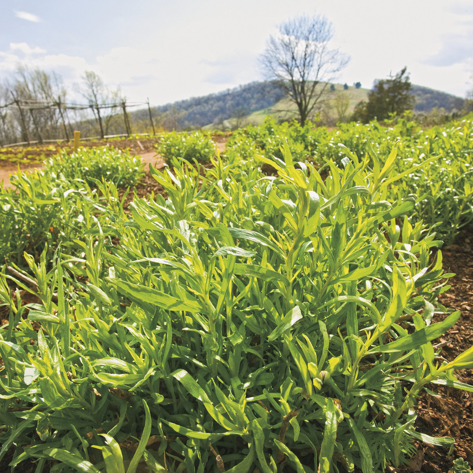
[request] The shrub near (98, 166): how long? [meters] Roughly is fine.
[reply] 1.0
